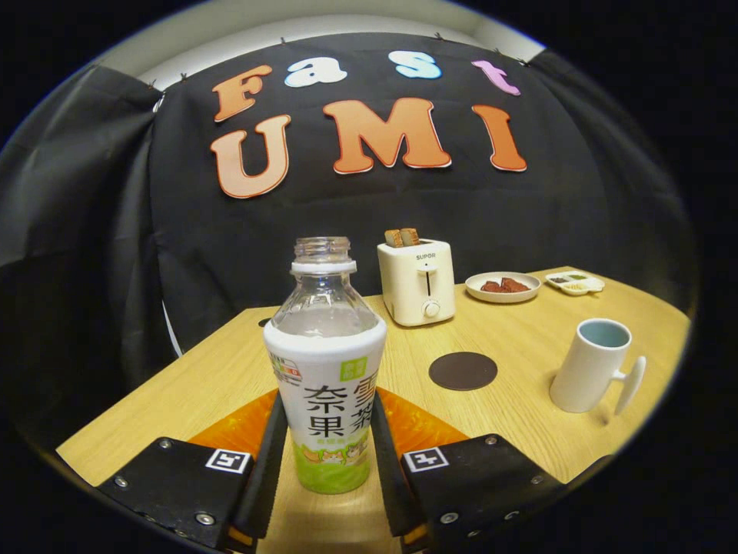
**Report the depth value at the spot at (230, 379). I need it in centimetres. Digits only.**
29

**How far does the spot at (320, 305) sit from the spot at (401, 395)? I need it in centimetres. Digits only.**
20

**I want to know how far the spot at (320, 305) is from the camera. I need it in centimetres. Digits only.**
10

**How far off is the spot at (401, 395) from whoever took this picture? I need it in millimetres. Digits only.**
244

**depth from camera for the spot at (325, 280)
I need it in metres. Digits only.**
0.11

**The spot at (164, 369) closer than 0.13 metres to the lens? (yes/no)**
no

